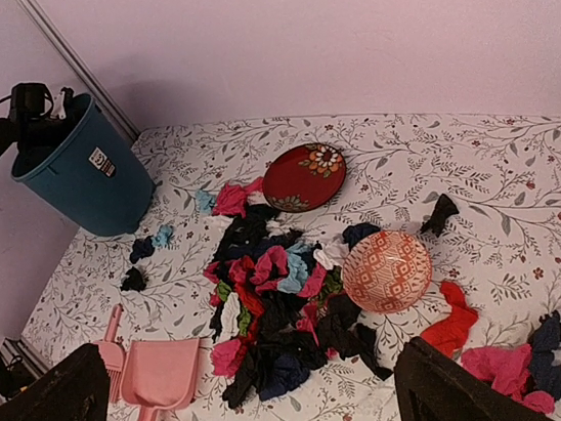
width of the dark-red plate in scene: 15.8 cm
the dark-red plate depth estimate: 63.5 cm
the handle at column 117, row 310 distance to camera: 63.1 cm
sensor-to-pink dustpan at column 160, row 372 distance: 50.9 cm
